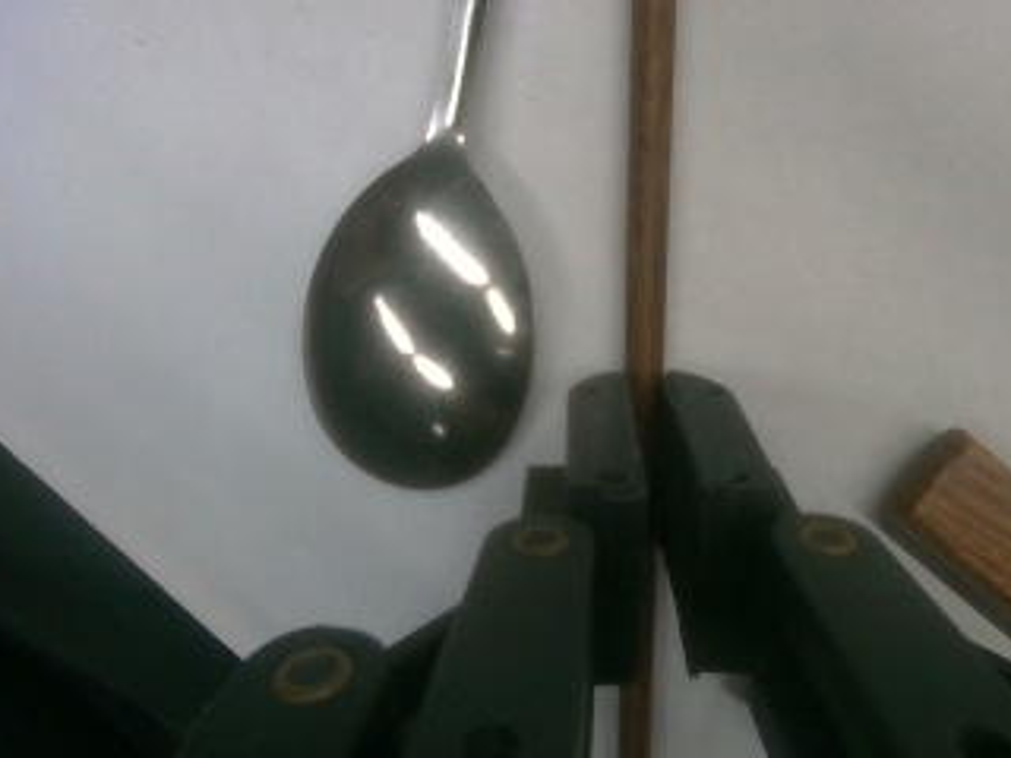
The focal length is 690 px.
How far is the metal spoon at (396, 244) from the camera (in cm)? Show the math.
Real size ~ 2.9 cm
Opposite edges: (326, 244), (516, 244)
Apparent size = 516 - 326 = 190 px
Distance = focal length * real size / apparent size = 690 * 2.9 / 190 = 10.5 cm
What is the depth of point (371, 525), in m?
0.115
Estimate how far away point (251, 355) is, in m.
0.114
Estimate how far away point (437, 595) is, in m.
0.115
